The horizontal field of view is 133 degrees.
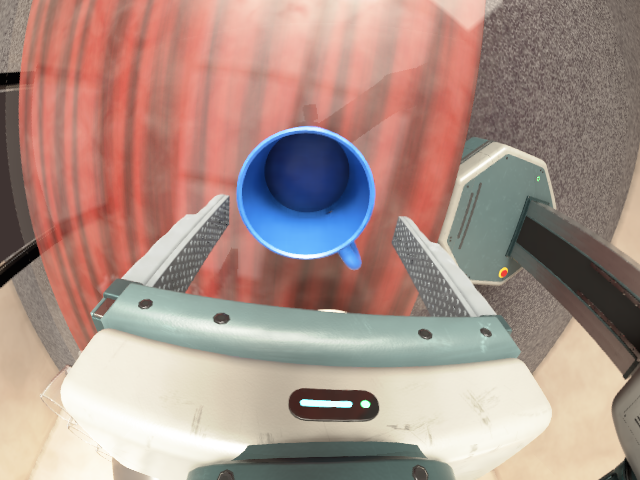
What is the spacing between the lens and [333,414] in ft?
0.157

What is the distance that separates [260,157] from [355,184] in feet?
0.259

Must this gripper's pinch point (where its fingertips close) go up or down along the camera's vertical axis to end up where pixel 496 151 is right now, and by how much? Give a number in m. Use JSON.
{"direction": "up", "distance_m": 0.278}

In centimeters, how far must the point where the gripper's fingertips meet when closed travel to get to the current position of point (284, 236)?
2.6

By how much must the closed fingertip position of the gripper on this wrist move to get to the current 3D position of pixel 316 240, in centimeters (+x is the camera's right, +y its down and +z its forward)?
(0.2, 1.6, 0.4)

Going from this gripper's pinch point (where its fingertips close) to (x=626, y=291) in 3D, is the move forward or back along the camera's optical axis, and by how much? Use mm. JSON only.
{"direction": "forward", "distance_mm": 169}

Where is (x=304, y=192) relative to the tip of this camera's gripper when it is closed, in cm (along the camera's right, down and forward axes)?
(-1.0, -2.9, 4.7)

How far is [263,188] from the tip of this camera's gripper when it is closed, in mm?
61

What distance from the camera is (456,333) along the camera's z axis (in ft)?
0.249

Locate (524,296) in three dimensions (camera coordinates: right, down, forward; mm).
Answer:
(1272, 351, 1369)

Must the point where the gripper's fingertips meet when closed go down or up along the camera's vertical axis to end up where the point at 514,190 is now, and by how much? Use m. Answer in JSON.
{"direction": "up", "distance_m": 0.160}

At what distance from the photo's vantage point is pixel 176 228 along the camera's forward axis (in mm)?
135

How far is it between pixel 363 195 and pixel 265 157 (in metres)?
0.095

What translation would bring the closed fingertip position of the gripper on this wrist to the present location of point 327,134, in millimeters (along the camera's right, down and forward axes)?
(9, -48, -51)

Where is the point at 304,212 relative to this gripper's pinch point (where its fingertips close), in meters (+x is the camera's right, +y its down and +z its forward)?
(-0.010, -0.011, 0.056)

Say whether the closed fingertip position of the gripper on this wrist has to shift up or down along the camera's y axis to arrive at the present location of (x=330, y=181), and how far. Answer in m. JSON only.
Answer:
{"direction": "up", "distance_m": 0.039}

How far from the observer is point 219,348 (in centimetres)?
6.1

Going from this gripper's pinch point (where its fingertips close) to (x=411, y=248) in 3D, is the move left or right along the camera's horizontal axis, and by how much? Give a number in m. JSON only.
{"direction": "right", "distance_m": 0.066}

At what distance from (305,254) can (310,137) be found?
0.355ft

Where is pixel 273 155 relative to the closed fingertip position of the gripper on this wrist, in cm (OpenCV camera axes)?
(-3.7, -6.1, 3.1)
